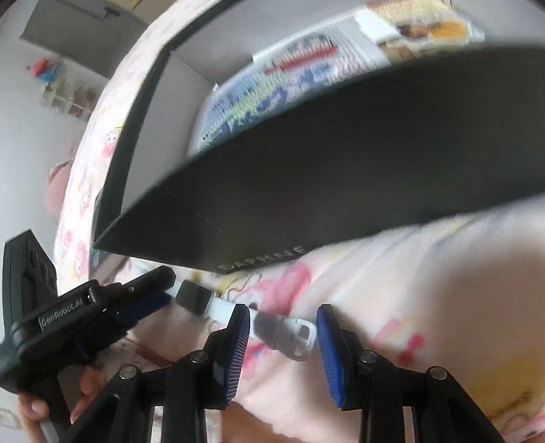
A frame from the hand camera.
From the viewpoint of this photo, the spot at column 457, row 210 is 9 centimetres away.
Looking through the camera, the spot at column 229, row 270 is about 16 centimetres away.
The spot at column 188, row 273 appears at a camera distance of 19 centimetres.
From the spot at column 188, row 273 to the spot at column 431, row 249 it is 18 centimetres.
